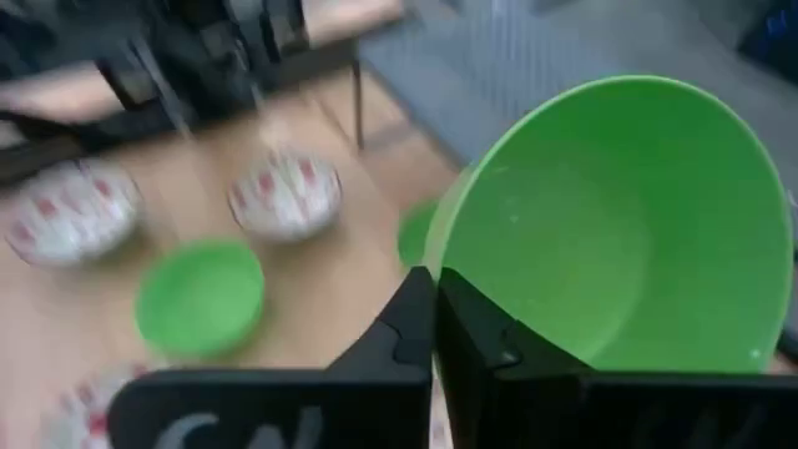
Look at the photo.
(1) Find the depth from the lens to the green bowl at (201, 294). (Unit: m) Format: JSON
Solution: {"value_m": 0.425}
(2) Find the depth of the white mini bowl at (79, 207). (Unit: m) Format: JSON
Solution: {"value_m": 0.457}
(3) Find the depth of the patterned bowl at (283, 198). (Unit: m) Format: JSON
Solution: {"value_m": 0.491}
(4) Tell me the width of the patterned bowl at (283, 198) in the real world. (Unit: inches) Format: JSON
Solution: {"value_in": 4.7}
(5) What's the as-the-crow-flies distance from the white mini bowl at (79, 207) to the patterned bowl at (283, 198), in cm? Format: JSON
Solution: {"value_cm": 22.7}
